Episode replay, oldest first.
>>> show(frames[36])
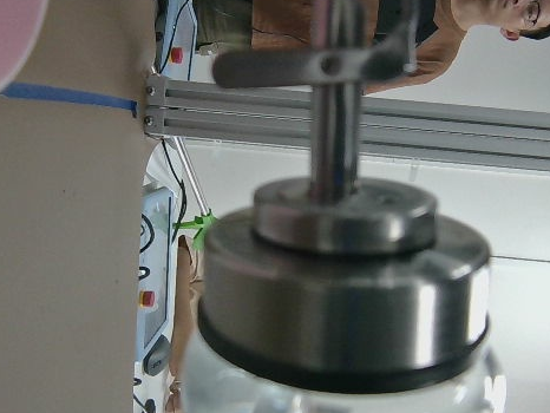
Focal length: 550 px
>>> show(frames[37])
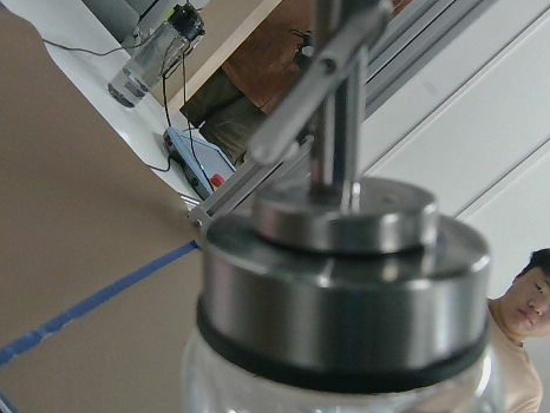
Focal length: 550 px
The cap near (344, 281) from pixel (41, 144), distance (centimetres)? 45.4
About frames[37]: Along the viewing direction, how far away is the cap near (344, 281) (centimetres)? 16.1
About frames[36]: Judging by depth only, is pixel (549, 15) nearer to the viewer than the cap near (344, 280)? no
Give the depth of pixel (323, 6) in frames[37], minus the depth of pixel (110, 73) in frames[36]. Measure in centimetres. -31.7
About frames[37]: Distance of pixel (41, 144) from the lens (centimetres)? 53.2
